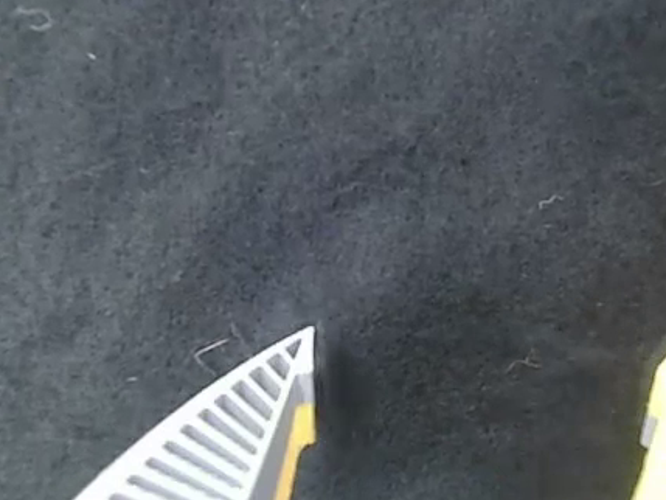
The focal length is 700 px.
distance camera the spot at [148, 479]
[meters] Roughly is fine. 0.09
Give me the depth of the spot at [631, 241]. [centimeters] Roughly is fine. 12
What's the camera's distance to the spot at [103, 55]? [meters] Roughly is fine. 0.12
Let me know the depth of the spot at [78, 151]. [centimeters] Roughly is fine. 12
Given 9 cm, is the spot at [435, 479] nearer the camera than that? no
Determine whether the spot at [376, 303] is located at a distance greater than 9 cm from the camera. yes
